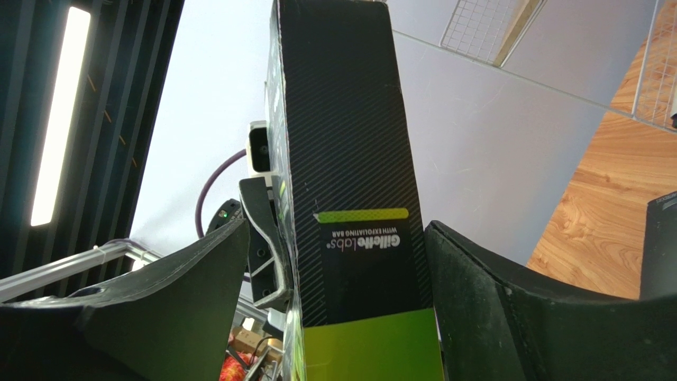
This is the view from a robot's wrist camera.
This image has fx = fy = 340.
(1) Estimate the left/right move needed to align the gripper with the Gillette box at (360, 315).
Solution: 1.0 cm to the right.
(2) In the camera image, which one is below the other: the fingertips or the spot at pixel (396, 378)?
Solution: The spot at pixel (396, 378).
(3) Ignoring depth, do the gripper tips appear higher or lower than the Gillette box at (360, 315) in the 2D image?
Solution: Higher.
